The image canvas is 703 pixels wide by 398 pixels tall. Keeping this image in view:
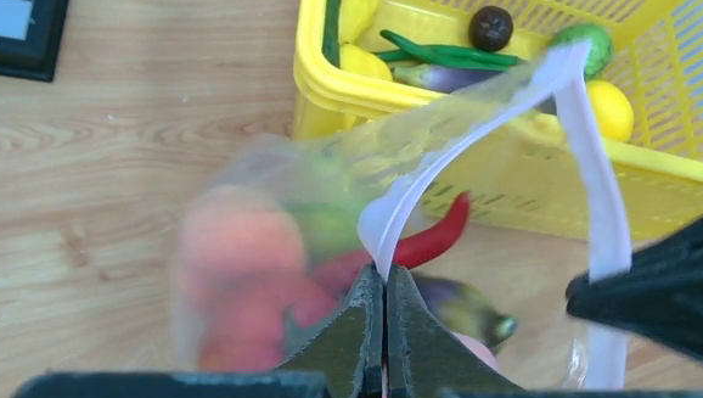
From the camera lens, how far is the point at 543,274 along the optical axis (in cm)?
54.3

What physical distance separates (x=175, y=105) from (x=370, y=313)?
16.99 inches

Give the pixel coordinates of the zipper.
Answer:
[596,162]

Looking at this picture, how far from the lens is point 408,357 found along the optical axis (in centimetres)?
8.4

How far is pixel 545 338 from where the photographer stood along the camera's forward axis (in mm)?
518

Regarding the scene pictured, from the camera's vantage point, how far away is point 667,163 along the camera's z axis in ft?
1.055

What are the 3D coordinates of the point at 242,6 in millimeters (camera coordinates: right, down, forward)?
(-109, -194, 546)

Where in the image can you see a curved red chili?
(432, 240)

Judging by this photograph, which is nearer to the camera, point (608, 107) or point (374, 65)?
point (374, 65)

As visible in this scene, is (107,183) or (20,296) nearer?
(20,296)

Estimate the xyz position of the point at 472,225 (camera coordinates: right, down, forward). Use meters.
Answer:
(0.126, 0.028, 0.538)

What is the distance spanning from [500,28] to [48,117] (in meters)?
0.452

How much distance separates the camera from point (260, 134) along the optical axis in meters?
0.504

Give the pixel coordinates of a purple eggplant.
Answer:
(465,308)

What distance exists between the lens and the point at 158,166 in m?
0.468

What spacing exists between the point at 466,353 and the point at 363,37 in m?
0.492

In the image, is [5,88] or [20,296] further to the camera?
[5,88]

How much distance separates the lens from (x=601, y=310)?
0.195 metres

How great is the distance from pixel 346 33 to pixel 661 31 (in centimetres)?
36.2

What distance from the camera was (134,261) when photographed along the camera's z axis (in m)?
0.436
